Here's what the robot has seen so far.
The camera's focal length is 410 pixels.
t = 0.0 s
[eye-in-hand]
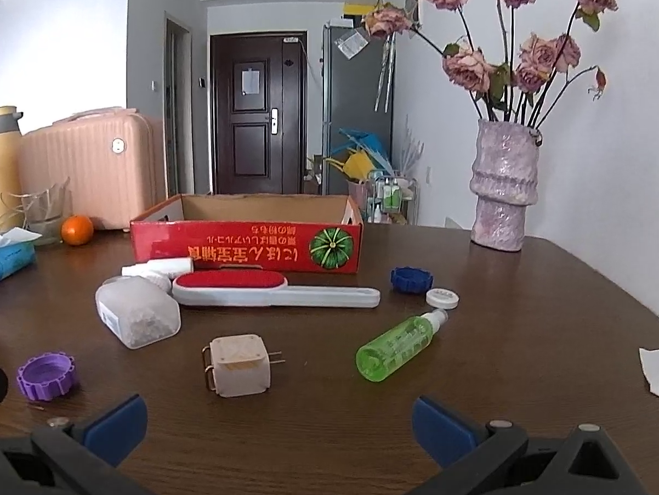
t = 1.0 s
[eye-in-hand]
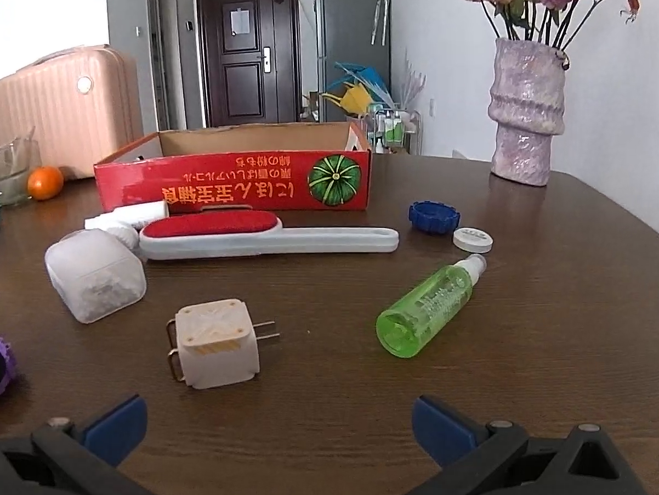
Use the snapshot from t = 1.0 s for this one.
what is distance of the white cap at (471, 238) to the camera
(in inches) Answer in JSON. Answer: {"estimate_in": 14.3}
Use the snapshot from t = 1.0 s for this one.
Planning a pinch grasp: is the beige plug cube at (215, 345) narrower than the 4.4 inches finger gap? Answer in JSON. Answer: {"estimate": true}
